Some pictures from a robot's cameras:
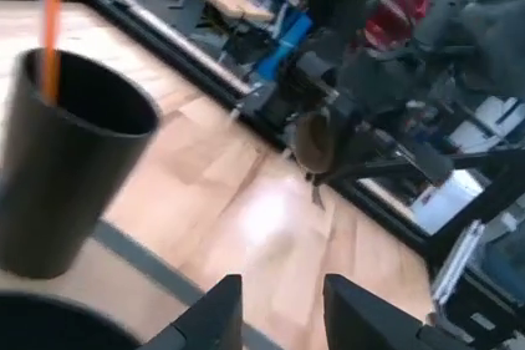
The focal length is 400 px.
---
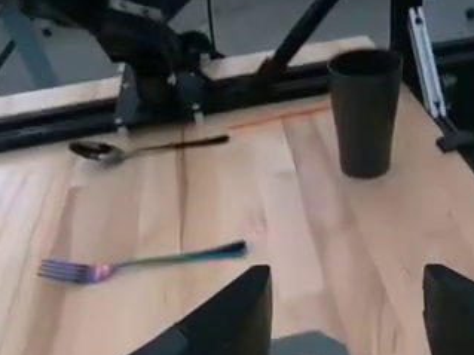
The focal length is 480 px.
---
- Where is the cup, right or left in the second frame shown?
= right
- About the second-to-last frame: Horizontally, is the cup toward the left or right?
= left
